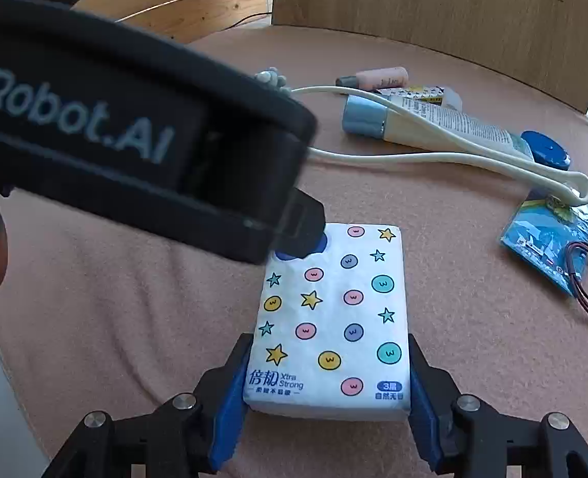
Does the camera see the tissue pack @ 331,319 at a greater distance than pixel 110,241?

no

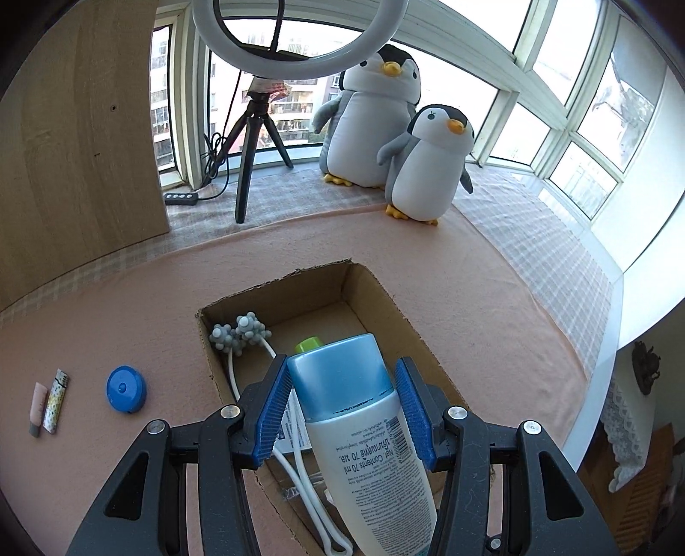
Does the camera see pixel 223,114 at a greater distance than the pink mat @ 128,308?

yes

